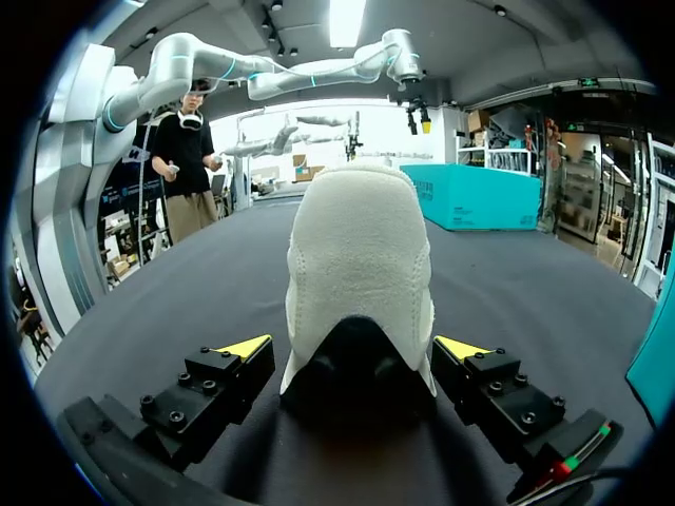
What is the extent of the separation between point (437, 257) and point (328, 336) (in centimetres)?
26.6

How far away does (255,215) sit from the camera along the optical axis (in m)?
0.692

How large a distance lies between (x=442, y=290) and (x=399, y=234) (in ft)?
0.576

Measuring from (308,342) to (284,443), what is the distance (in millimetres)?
69

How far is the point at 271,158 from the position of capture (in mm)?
4064

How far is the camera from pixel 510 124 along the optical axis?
85.51 inches

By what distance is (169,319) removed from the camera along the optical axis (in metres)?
0.171

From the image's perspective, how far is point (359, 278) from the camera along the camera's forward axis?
71mm

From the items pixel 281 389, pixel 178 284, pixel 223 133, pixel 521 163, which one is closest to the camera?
pixel 281 389

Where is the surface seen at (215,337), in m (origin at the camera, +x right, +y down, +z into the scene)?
(-0.120, 0.068, 0.157)

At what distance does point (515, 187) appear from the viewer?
1.317ft

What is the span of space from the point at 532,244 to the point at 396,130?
4.722 metres

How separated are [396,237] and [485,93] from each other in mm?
4990

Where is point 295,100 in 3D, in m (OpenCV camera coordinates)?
(-1.240, -3.392, 3.735)

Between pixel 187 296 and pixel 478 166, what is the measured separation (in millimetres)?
4884

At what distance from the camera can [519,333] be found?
0.144 meters

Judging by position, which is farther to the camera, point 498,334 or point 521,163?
point 521,163

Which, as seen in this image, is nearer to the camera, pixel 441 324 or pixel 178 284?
pixel 441 324

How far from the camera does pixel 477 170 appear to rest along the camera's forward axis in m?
0.382

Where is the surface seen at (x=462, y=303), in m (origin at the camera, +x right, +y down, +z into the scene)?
(0.106, 0.043, 0.197)

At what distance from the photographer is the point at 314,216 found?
0.072 metres

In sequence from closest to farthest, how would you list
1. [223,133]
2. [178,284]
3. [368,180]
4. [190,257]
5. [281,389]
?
[368,180], [281,389], [178,284], [190,257], [223,133]

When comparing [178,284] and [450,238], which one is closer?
[178,284]
